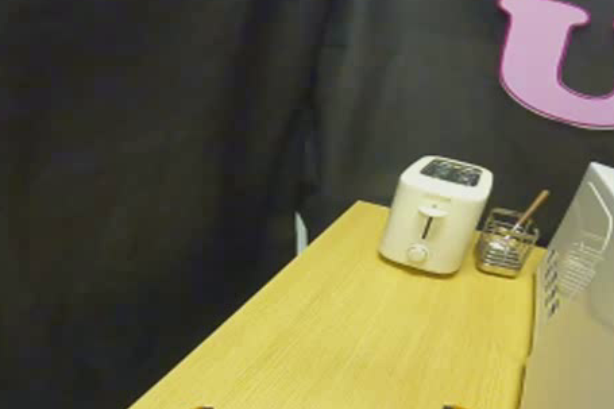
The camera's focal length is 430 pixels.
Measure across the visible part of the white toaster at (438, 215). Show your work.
Actual size: about 13.5 cm
Edges: (391, 200), (476, 228)
Apparent size = sqrt((476 - 391)^2 + (228 - 200)^2) = 89 px
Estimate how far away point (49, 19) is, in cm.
30.2
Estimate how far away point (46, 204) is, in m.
0.40
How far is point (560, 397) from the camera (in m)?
0.33
